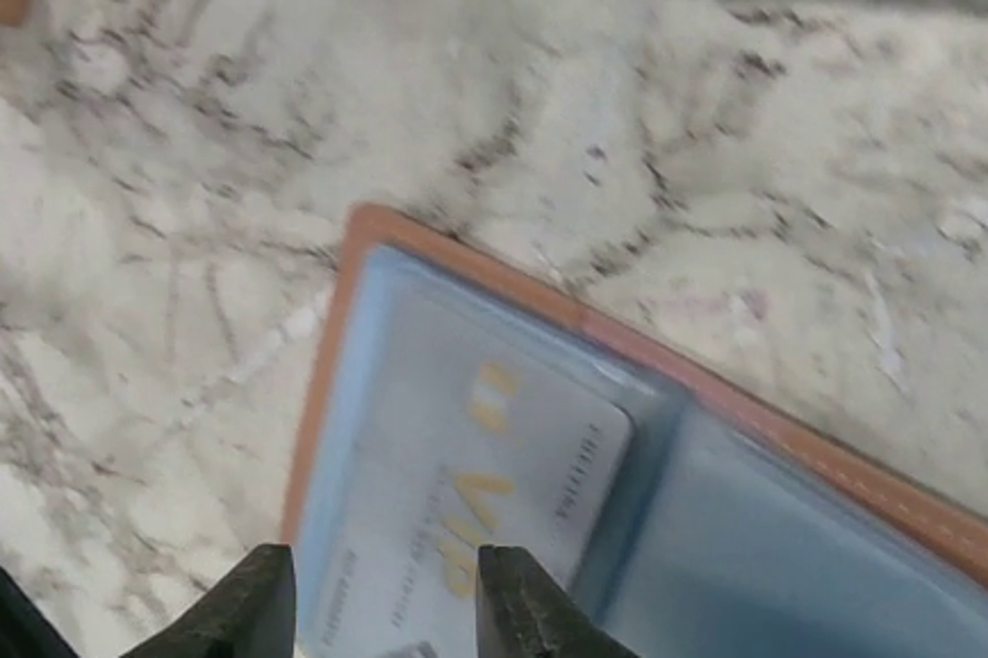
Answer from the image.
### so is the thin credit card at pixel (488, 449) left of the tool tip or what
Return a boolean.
False

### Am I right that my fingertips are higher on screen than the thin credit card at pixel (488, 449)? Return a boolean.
False.

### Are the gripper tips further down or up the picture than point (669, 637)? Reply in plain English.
In the picture, the gripper tips appear further up.

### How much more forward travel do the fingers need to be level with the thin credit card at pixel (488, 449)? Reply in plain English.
It's 3.3 cm.

